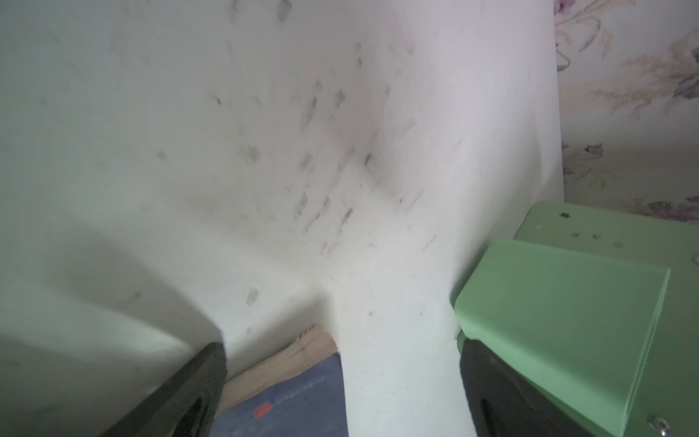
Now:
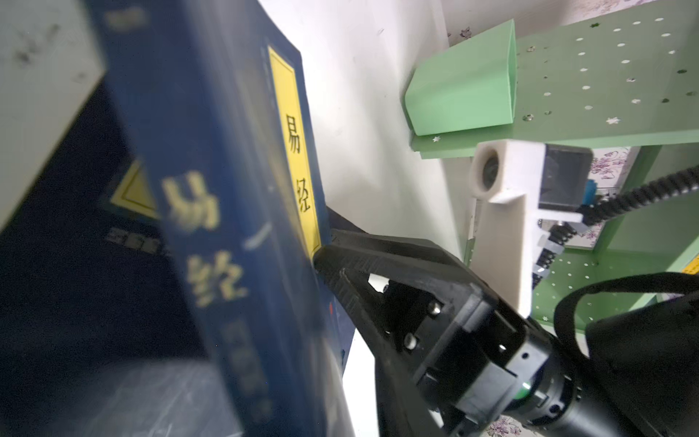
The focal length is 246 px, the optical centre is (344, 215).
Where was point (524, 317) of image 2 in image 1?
out of view
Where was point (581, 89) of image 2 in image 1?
out of view
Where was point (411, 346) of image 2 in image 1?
out of view
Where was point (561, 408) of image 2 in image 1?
out of view
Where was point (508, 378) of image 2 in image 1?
out of view
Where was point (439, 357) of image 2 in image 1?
out of view
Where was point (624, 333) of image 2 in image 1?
moved
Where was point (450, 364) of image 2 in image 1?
out of view
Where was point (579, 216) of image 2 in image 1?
moved
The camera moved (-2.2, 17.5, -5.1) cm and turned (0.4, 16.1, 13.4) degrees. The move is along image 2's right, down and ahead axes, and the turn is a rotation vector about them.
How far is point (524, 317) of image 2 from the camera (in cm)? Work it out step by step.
Same point in image 1: out of view, so can't triangulate
Depth ≈ 11.7 cm
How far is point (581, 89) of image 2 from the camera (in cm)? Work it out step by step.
Same point in image 1: out of view, so can't triangulate
Depth ≈ 24.5 cm
